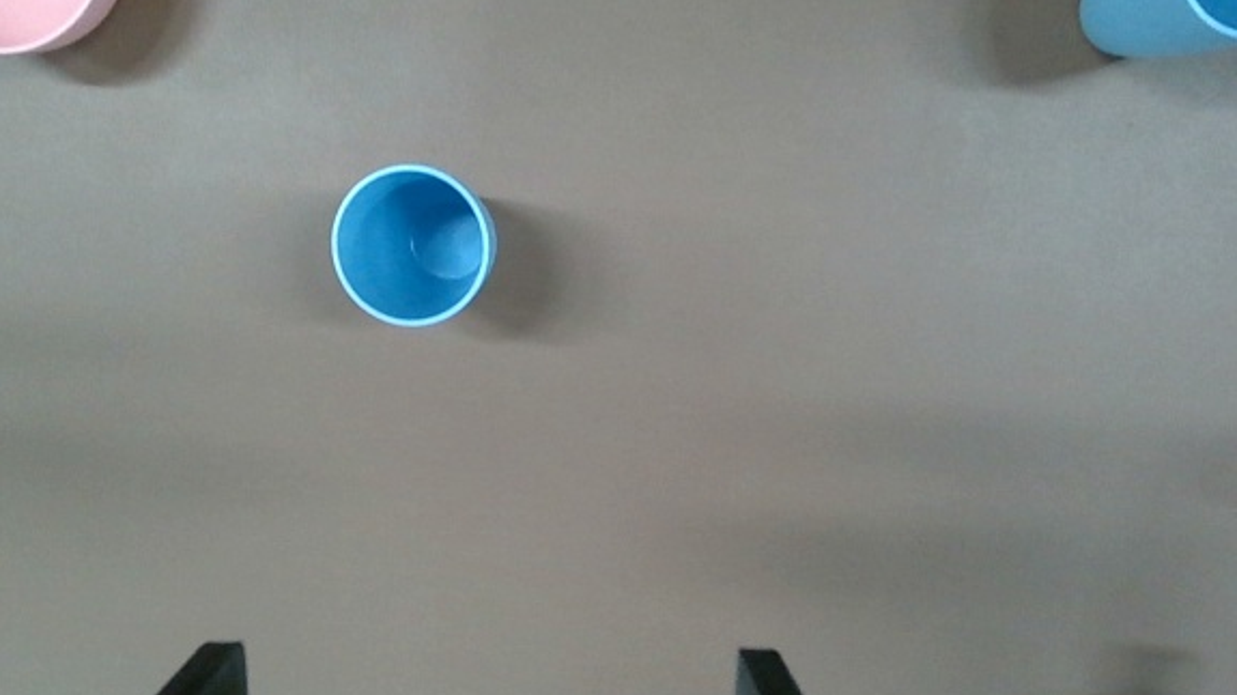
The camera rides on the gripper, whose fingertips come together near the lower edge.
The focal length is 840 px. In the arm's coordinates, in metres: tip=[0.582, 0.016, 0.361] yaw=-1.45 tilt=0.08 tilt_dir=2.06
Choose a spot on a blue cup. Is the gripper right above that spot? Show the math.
Blue cup: pixel (411, 231)
Going straight down, the gripper lands at: (574, 376)
Offset right in the image ≈ -0.098 m
Offset up in the image ≈ 0.090 m
Image right, in the arm's axes = (cos(yaw), sin(yaw)) = (cos(-1.45), sin(-1.45)) = (0.121, -0.993)
Image up, in the arm's axes = (-sin(yaw), cos(yaw)) = (0.993, 0.121)
Move = offset right × image right + offset up × image up = -0.098 × (0.121, -0.993) + 0.090 × (0.993, 0.121) = (0.078, 0.108) m
New position = tip + move = (0.582, 0.016) + (0.078, 0.108) = (0.660, 0.124) m
Distance to move = √(0.078² + 0.108²) = 0.133 m
Lined up (within 0.02 m)? 0.133 ≥ 0.02, so no
